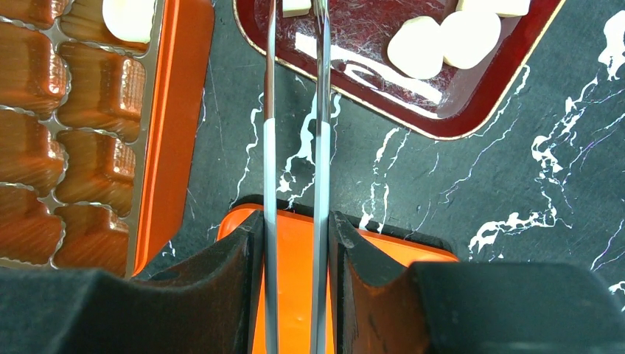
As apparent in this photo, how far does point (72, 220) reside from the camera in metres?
0.189

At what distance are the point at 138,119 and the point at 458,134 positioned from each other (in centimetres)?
19.9

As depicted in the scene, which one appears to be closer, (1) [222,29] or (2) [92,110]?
(2) [92,110]

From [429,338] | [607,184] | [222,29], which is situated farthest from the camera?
[607,184]

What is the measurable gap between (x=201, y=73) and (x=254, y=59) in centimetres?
3.5

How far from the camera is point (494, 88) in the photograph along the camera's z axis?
0.635 ft

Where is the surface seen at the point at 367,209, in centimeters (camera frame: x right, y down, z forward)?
(4.0, 2.1, 23.5)

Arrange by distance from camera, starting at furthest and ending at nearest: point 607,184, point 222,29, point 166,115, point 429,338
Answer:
point 607,184
point 222,29
point 166,115
point 429,338

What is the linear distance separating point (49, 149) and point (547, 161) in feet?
1.106

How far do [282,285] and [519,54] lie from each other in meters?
0.224

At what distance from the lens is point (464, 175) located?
225mm

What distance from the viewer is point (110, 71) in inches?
7.40

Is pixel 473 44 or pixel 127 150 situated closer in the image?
pixel 473 44

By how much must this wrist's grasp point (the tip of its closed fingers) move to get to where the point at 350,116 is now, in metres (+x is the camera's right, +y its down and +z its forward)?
(0.033, -0.061, 0.066)

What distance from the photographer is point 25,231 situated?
201mm

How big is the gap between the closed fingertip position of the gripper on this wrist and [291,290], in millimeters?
126

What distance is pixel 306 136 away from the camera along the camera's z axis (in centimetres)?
22.0

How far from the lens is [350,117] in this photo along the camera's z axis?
0.215 metres

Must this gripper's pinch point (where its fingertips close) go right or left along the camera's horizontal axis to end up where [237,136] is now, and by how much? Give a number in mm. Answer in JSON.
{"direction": "left", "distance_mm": 44}

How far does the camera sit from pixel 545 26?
0.177m

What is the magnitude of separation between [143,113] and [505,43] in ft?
0.694

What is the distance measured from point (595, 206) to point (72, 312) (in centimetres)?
30.2

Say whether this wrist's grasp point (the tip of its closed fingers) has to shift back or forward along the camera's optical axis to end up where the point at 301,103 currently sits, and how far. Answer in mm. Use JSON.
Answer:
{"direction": "forward", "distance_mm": 64}

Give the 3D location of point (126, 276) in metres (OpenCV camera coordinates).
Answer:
(-0.108, 0.056, 0.184)

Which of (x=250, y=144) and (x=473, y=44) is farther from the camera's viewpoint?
(x=250, y=144)

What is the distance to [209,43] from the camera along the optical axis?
20.1cm

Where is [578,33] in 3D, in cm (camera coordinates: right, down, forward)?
(16.5, -9.1, 19.6)
